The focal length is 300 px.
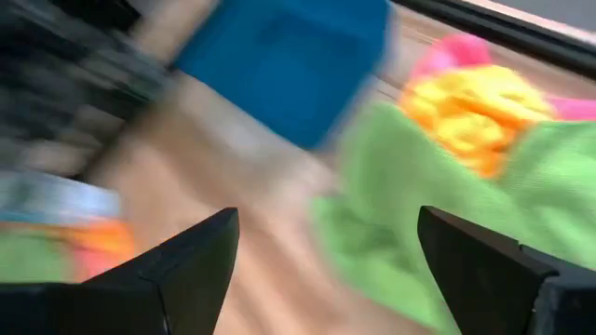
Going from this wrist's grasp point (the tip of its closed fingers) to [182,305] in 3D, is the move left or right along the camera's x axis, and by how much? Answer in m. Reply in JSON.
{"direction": "left", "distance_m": 0.038}

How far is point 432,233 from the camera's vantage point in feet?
0.32

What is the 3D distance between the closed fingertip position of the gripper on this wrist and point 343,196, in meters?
0.19

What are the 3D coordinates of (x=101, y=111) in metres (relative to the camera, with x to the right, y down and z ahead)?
(-0.316, -0.090, 0.469)

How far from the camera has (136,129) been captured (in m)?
0.49

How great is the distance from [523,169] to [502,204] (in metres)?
0.03

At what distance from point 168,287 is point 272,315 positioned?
0.942 ft

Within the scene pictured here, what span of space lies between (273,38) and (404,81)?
205mm

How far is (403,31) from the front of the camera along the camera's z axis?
35.9cm

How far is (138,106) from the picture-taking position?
0.50m

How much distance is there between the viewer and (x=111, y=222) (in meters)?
0.45

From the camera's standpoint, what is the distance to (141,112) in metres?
0.50

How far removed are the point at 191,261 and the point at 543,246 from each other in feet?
0.74

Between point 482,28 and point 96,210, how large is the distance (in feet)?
1.86

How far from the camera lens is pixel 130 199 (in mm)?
447

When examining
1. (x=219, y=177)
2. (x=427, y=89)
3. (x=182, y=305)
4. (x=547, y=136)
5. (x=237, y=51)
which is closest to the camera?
(x=182, y=305)

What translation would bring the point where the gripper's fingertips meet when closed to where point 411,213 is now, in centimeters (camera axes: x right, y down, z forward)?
(7.6, 1.7, 13.4)

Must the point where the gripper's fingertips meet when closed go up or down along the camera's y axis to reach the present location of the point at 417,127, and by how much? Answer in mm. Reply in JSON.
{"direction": "up", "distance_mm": 52}

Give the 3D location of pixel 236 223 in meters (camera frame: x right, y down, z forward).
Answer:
(-0.023, 0.019, 0.103)

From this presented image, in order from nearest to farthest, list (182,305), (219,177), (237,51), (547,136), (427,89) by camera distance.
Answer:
(182,305)
(547,136)
(427,89)
(219,177)
(237,51)

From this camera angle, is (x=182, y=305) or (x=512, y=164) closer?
(x=182, y=305)

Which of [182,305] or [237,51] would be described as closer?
[182,305]

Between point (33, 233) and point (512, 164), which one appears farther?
point (33, 233)

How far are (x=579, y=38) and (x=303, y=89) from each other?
0.914 feet

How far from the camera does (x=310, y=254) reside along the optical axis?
0.32m

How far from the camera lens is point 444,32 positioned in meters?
0.34

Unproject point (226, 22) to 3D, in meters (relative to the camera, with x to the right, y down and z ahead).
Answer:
(-0.121, -0.229, 0.471)
